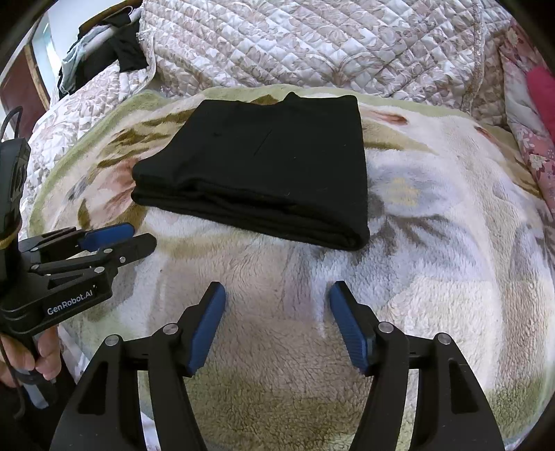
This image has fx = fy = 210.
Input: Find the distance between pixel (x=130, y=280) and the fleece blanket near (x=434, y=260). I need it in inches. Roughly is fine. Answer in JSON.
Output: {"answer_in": 9}
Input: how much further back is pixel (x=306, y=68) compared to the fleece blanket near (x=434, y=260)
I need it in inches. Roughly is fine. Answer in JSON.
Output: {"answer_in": 8}
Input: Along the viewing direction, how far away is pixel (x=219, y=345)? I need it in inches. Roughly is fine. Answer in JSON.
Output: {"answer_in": 4}
